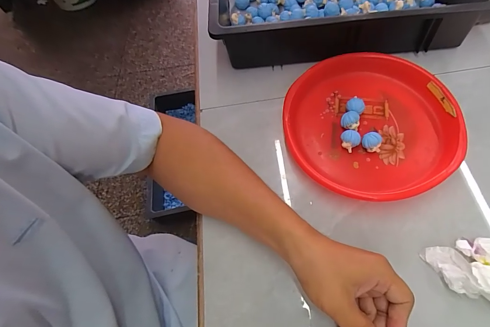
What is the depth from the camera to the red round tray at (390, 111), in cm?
43.6
